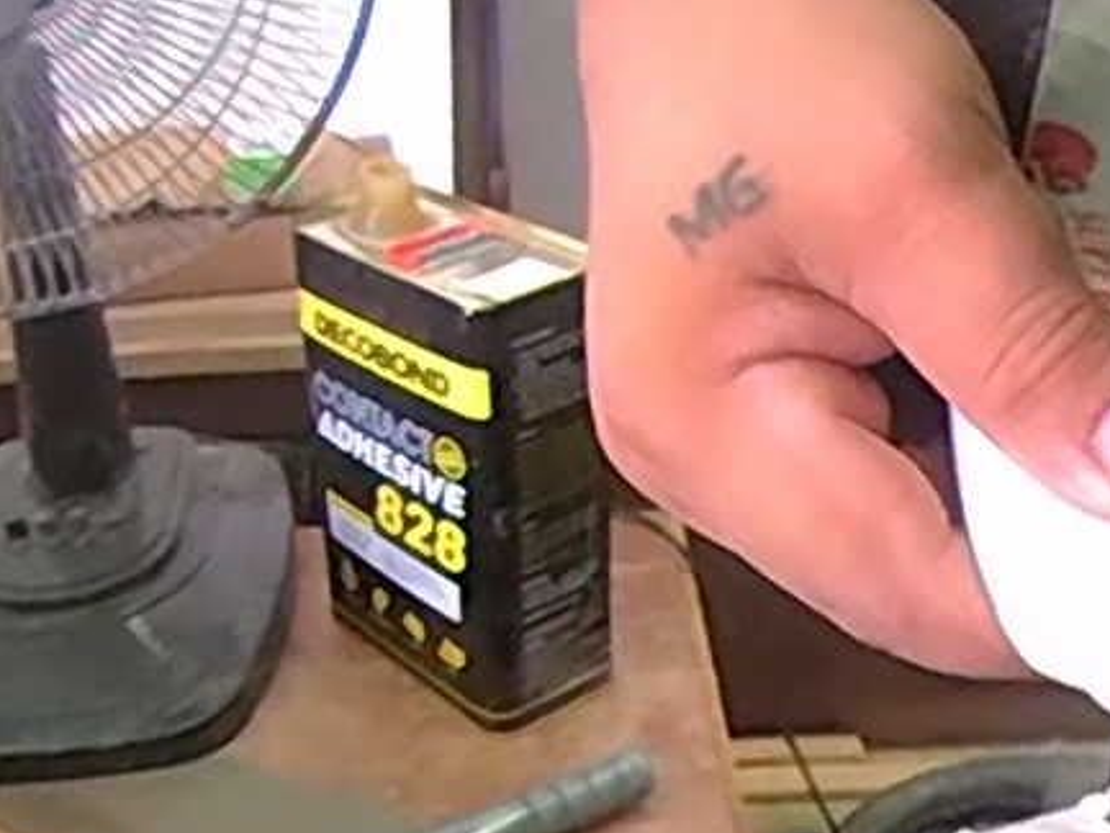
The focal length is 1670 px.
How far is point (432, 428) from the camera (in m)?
0.824
